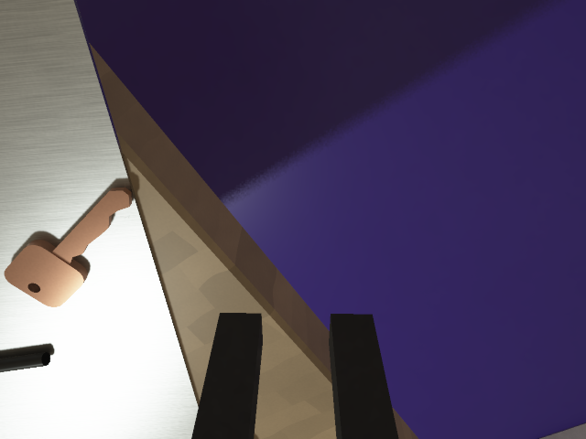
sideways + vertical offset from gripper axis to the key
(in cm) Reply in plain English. Just 7.5 centimeters left and 1.2 centimeters up.
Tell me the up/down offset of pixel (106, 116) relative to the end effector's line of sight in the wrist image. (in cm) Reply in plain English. Approximately 5.7 centimeters up.
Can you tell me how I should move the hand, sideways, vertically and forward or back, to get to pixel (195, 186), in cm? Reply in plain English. Move 3.5 centimeters left, 2.7 centimeters up and 3.9 centimeters forward.
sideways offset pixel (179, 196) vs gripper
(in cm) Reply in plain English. 3.7 centimeters left or so.
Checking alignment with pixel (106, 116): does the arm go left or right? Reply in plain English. Left, I think.
